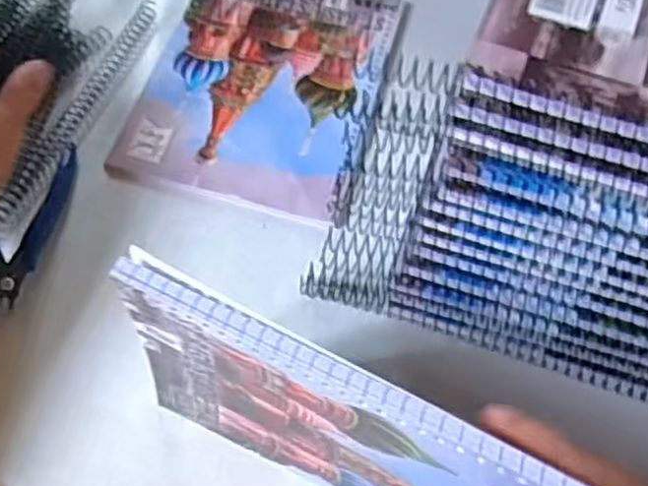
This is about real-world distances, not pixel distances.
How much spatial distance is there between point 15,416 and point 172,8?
0.296 metres

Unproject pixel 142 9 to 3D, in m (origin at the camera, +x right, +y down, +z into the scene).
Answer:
(-0.127, -0.164, 0.497)

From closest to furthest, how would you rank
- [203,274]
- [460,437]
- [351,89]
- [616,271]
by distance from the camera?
[460,437]
[616,271]
[203,274]
[351,89]

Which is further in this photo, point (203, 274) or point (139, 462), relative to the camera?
point (203, 274)

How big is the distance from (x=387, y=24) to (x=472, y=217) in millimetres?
228

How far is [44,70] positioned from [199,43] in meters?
0.120

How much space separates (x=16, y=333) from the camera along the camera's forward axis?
37.8 centimetres

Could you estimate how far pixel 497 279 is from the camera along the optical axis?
36.2 cm

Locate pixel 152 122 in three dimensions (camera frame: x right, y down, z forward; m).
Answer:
(-0.109, -0.077, 0.453)

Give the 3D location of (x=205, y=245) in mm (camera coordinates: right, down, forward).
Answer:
(-69, 1, 418)

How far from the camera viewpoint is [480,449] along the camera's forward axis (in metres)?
0.228

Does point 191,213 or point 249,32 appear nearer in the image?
point 191,213

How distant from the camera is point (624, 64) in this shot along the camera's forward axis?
29.1 centimetres

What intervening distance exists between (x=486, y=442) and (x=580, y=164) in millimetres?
124

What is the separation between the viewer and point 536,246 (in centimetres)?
33.9

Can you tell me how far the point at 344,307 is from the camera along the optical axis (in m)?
0.403

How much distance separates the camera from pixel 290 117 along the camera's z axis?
18.36 inches

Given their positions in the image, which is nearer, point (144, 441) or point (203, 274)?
point (144, 441)

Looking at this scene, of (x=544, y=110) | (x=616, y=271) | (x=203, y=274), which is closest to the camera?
(x=544, y=110)

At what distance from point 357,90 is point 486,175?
0.598 ft

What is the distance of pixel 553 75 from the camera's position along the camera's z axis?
28.7 centimetres

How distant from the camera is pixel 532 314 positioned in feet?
1.215

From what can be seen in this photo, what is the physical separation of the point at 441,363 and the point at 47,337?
0.702 feet
